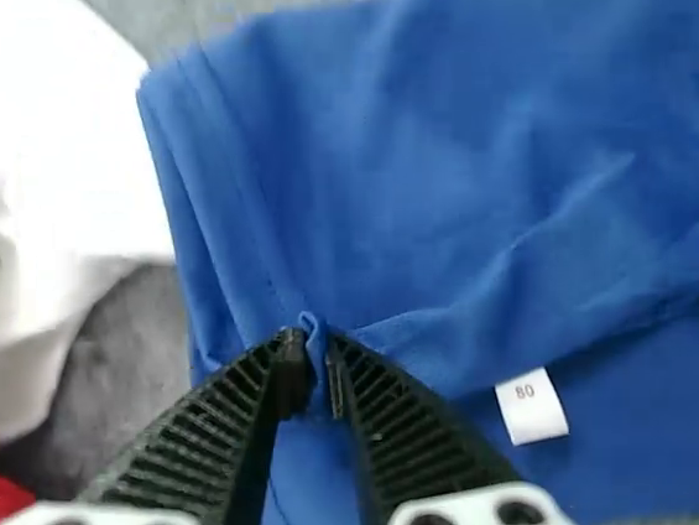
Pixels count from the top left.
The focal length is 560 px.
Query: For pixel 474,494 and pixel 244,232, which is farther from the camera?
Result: pixel 244,232
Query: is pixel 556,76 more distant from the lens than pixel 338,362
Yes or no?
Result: yes
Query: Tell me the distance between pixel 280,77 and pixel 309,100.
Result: 10 mm
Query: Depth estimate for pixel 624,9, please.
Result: 157 mm
